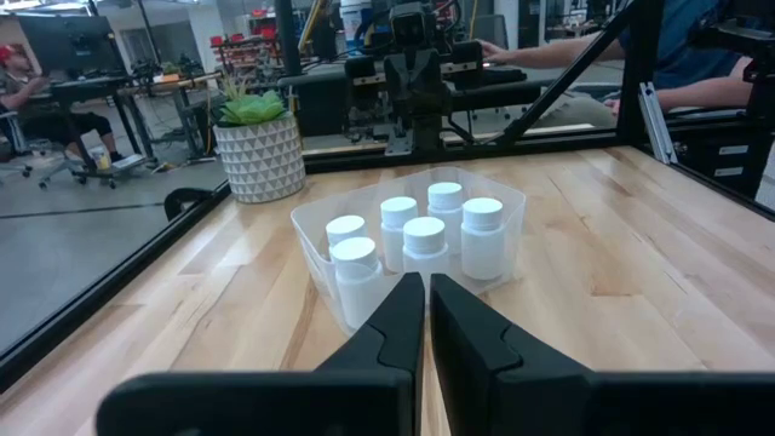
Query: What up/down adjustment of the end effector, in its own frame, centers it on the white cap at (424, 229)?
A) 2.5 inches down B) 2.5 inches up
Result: A
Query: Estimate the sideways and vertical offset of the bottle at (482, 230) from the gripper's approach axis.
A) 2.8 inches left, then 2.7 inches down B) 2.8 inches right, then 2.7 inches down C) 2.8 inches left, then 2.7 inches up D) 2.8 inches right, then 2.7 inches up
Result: B
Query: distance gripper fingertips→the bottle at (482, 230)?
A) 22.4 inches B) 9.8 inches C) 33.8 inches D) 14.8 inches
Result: B
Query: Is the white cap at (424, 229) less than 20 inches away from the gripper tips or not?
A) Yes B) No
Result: A
